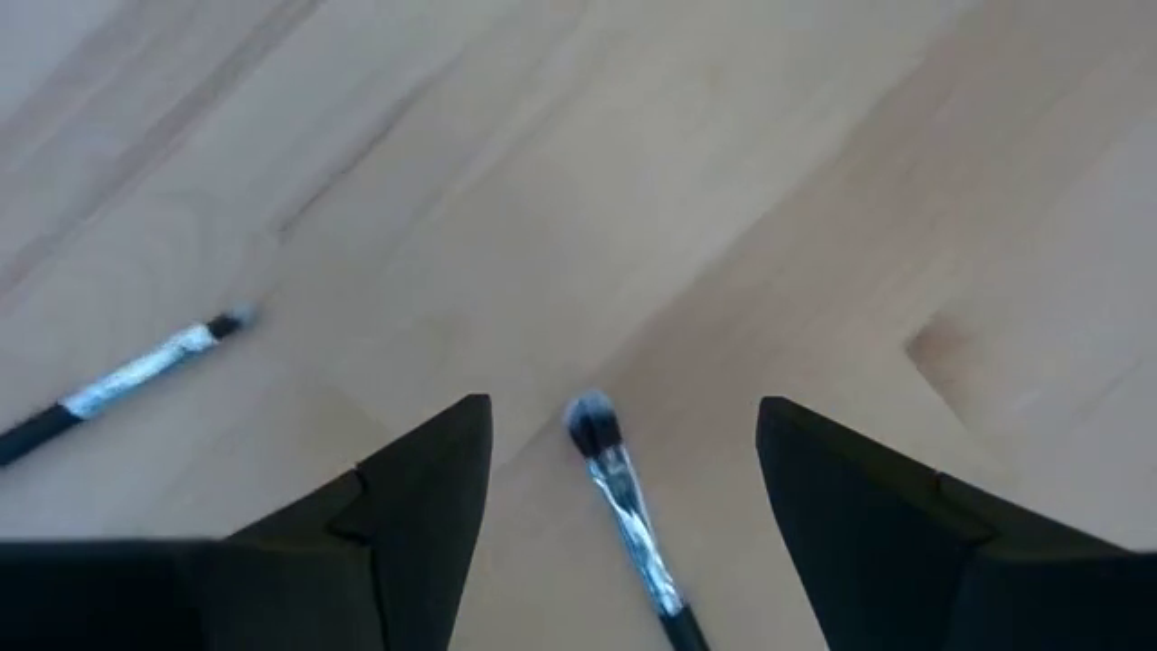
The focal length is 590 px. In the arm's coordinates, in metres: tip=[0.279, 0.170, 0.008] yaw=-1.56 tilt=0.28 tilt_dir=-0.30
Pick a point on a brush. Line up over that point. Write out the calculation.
Brush: at (624, 498)
Spot straight below the gripper: (614, 395)
Error right in the picture ≈ 0.002 m
Error up in the picture ≈ -0.023 m
Picture right, in the arm's axes = (cos(yaw), sin(yaw)) = (cos(-1.56), sin(-1.56)) = (0.011, -1.000)
Picture up, in the arm's axes = (-sin(yaw), cos(yaw)) = (1.000, 0.011)
Move = error right × picture right + error up × picture up = 0.002 × (0.011, -1.000) + (-0.023) × (1.000, 0.011) = (-0.023, -0.002) m
Target = tip + move = (0.279, 0.170) + (-0.023, -0.002) = (0.256, 0.168) m
Distance to move = √((-0.023)² + (-0.002)²) = 0.023 m
Lined up before the move (within 0.02 m)? 0.023 ≥ 0.02, so no
